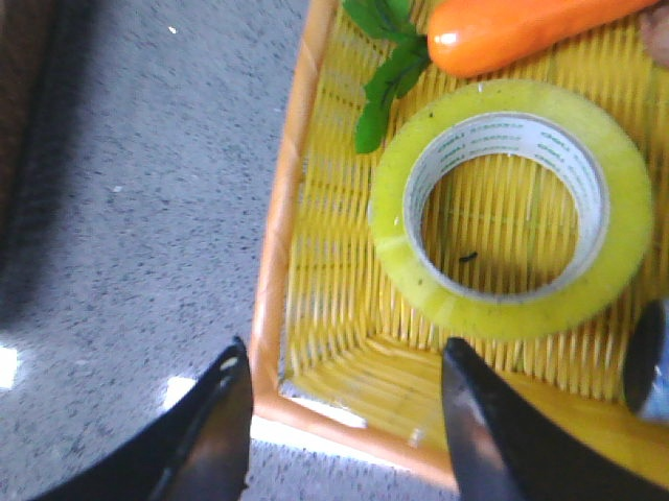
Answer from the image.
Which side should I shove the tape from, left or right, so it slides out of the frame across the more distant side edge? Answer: right
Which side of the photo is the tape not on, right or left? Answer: left
